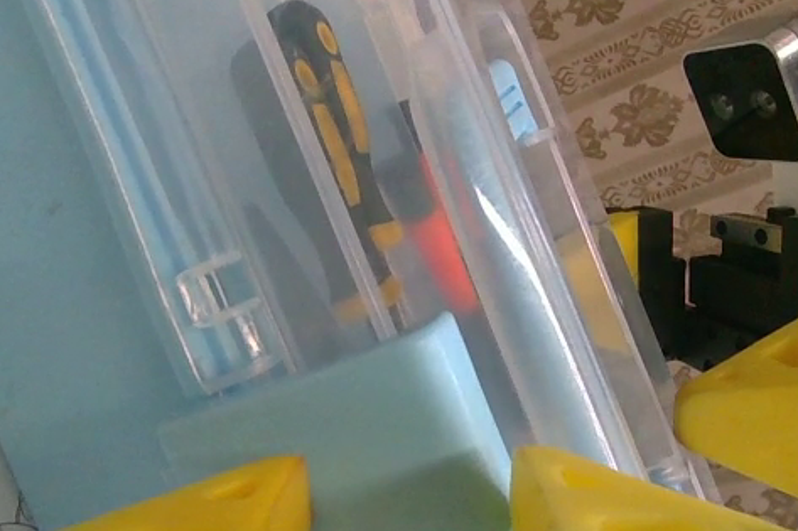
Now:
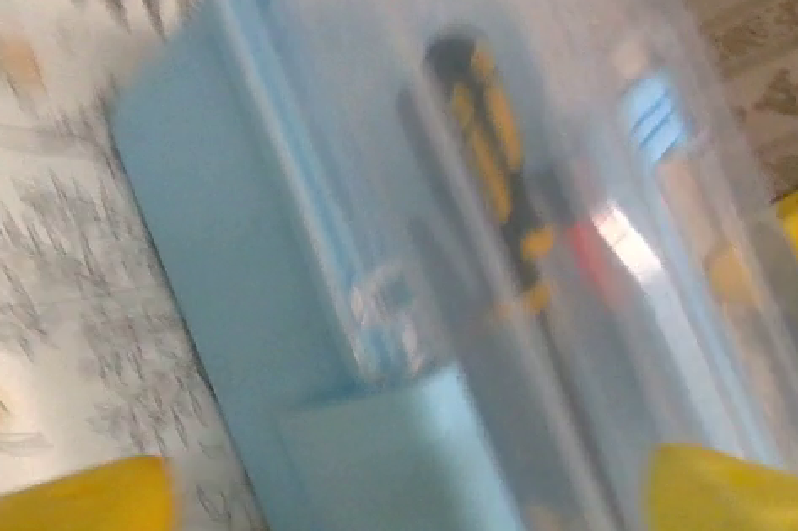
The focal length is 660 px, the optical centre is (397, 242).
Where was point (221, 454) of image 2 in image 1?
out of view
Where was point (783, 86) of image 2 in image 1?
[590, 132]
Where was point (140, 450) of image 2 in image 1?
out of view
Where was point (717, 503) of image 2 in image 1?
on the gripper
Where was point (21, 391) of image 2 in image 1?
out of view
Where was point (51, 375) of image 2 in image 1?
out of view
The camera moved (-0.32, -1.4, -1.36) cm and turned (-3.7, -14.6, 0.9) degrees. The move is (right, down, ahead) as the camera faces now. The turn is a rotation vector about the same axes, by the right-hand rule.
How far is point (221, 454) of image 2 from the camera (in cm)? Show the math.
Match in image 1: out of view, so can't triangulate
Depth by eye ≈ 18.0 cm
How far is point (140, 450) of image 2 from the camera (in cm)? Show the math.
Match in image 1: out of view, so can't triangulate
Depth by eye ≈ 16.4 cm
